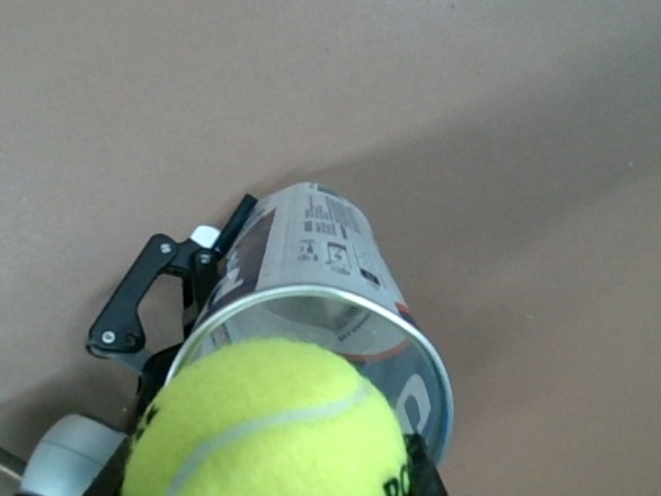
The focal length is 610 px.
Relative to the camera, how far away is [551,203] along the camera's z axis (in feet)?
1.201

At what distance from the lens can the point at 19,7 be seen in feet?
1.049

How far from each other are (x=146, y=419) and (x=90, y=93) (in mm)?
252

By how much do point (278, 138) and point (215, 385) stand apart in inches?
9.26

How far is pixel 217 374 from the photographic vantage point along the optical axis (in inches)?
5.21

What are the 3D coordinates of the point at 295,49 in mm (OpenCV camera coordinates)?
(-19, -111, 336)

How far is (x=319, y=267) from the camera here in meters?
0.179

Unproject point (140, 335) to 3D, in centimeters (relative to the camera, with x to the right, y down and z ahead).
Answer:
(-8.4, 3.8, 26.6)

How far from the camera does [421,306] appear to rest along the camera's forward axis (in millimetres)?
375

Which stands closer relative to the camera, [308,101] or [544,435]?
[308,101]

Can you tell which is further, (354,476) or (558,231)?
(558,231)

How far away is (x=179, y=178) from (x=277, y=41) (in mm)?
95

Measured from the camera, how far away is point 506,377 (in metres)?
0.389

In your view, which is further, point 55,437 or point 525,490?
point 525,490

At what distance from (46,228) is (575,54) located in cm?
32.0

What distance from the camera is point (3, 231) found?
344 mm

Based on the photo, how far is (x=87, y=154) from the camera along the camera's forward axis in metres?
0.339
